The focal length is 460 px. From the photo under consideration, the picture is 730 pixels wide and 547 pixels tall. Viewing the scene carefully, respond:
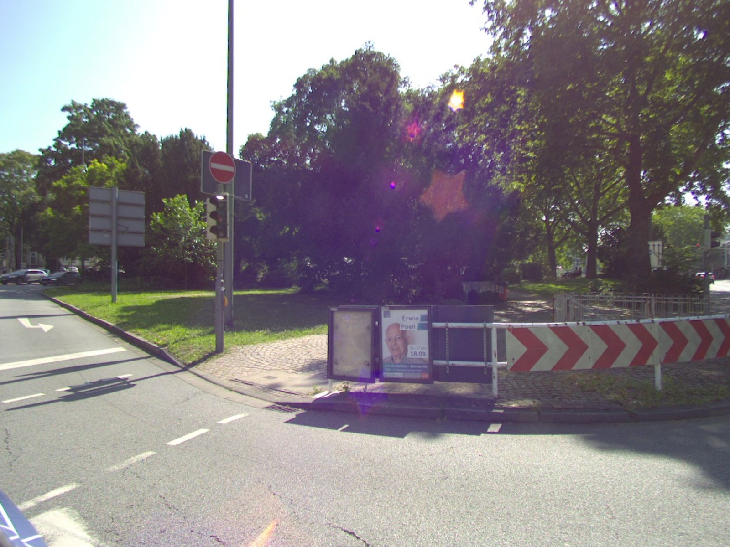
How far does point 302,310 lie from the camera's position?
16543 mm

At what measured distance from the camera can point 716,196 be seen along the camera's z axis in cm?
3462

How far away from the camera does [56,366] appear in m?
8.04

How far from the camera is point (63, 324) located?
14.6 m

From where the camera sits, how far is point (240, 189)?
1178 cm

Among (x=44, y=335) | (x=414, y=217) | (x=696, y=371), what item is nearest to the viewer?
(x=696, y=371)

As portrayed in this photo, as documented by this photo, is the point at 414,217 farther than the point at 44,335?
Yes

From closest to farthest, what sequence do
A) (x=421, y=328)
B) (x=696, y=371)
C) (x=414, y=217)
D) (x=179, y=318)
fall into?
(x=421, y=328) < (x=696, y=371) < (x=179, y=318) < (x=414, y=217)

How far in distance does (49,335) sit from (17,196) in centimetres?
7399

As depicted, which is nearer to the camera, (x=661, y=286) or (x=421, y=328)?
(x=421, y=328)

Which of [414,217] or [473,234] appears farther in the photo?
[473,234]

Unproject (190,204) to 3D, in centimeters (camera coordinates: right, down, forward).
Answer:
(-1302, -503, 3378)

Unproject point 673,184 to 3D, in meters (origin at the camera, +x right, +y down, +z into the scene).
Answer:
(13.85, -3.87, 20.73)

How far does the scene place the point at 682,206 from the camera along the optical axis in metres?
39.5

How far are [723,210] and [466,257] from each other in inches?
1348

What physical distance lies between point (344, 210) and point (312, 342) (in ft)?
23.0

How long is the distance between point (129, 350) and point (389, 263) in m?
10.7

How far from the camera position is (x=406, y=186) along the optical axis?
1703cm

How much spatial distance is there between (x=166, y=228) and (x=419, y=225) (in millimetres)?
18282

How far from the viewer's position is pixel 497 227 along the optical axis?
68.8 feet

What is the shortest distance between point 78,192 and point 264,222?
2300cm

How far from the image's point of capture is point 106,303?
20578 mm

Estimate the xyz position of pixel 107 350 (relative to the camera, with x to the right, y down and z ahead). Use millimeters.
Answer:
(-5697, 1661, 9972)
